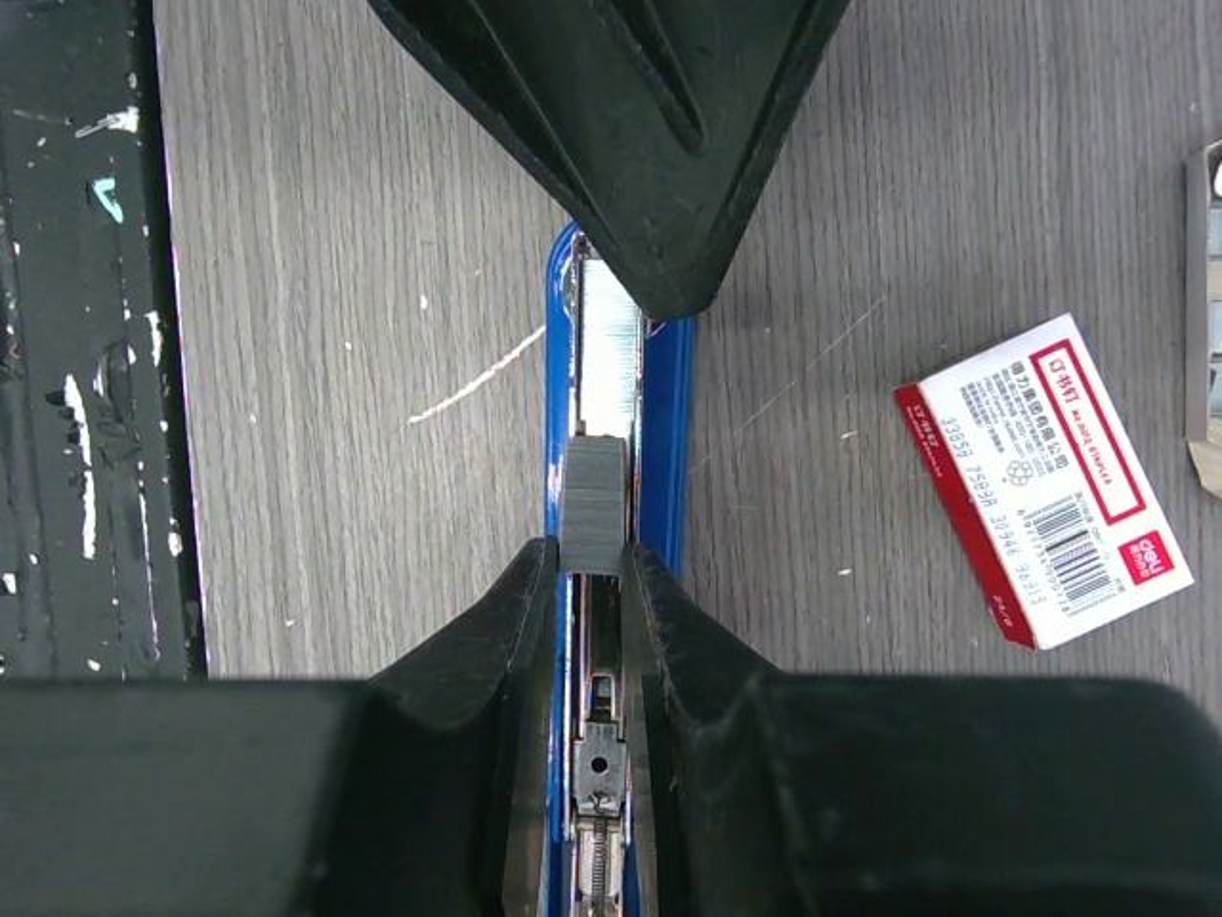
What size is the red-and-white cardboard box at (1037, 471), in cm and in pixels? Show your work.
True span ≈ 6.8 cm
Edge pixels: (983, 352), (1106, 624)
Span in the image = √((1106 - 983)² + (624 - 352)²) = 299 px
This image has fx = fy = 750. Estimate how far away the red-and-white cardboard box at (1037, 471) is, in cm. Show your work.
Distance = focal length · true span / span in the image = 750 · 6.8 / 299 = 17.1 cm
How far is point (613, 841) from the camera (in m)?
0.171
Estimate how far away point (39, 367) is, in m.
0.202
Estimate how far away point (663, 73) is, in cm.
10.1
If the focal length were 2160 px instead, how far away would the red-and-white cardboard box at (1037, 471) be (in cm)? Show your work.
Distance = focal length · true span / span in the image = 2160 · 6.8 / 299 = 49.1 cm
